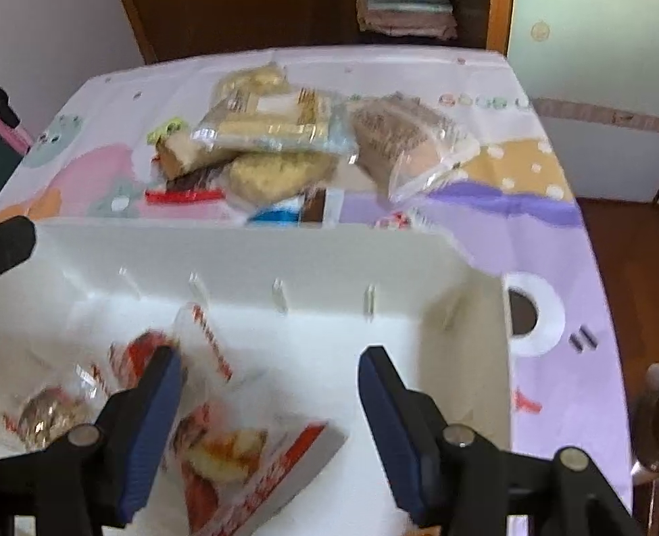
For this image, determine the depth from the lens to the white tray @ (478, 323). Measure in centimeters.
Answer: 21.8 centimeters
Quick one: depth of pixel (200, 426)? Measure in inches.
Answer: 7.5 inches
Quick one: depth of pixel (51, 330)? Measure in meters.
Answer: 0.266 meters
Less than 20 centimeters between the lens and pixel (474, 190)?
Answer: no
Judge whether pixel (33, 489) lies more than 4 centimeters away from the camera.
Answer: yes
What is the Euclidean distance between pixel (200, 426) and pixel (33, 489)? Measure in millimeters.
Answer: 137 millimeters
